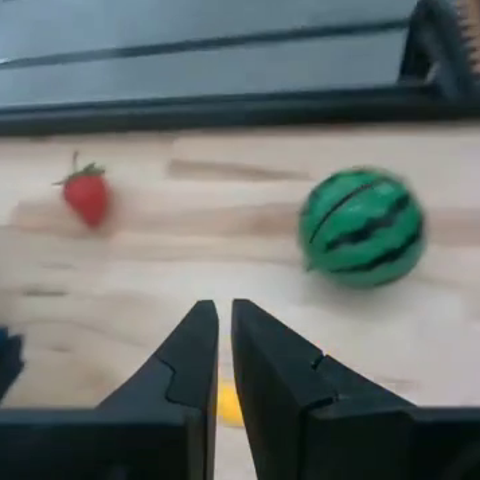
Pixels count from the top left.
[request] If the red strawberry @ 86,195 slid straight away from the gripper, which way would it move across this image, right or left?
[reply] left
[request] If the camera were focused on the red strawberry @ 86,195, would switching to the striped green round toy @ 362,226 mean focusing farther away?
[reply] no
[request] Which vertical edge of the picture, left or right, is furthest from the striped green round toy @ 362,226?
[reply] left
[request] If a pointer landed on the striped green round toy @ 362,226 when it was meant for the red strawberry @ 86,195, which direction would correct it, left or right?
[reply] left
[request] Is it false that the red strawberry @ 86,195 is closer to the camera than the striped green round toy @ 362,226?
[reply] yes
